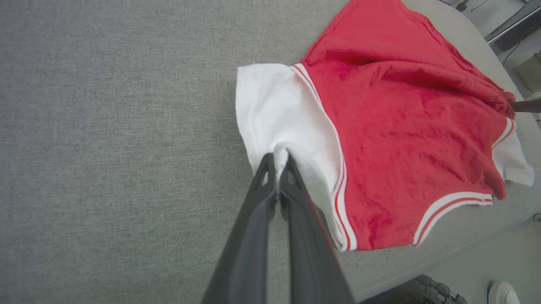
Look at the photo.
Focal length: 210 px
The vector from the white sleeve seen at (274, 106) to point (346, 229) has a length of 0.115 m.
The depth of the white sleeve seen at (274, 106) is 0.161 m.
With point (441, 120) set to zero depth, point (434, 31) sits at 0.087 m.
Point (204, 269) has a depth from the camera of 0.137 m.
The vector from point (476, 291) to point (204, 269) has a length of 0.825 m.
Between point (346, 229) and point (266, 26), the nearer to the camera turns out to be point (346, 229).
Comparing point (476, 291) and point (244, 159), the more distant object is point (476, 291).
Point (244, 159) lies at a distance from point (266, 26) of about 0.144 m.
